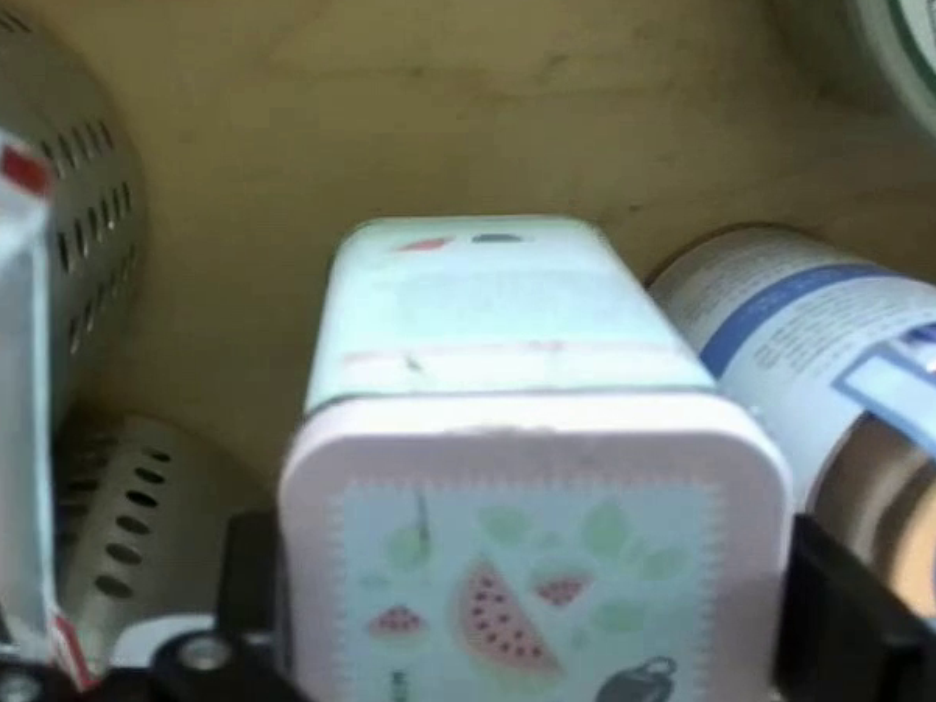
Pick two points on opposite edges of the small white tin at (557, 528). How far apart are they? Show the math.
Physical span: about 6.3 cm
Endpoints: (280, 496), (786, 555)
Span in the image = sqrt((786 - 280)^2 + (555 - 496)^2) = 509 px
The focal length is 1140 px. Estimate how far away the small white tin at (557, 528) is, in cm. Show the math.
Distance = focal length * physical span / span in the image = 1140 * 6.3 / 509 = 14.1 cm
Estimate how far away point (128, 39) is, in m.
0.287
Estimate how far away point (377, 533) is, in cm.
14.3
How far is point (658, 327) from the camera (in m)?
0.165
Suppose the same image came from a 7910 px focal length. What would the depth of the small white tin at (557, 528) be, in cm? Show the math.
Distance = focal length * physical span / span in the image = 7910 * 6.3 / 509 = 97.9 cm
